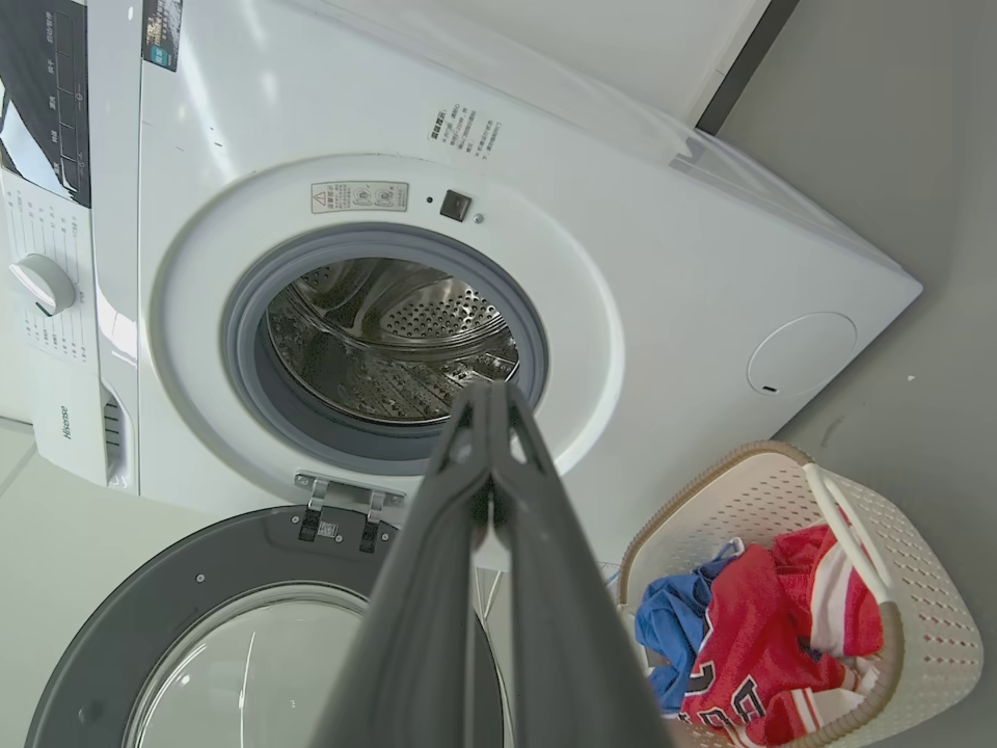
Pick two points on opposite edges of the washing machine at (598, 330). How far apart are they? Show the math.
Real size: about 91.9 cm
Opposite edges: (29, 375), (906, 306)
Size in pixels = sqrt((906 - 29)^2 + (375 - 306)^2) = 880 px
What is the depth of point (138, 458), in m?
0.61
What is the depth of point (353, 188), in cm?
42.7
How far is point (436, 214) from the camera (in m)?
0.45
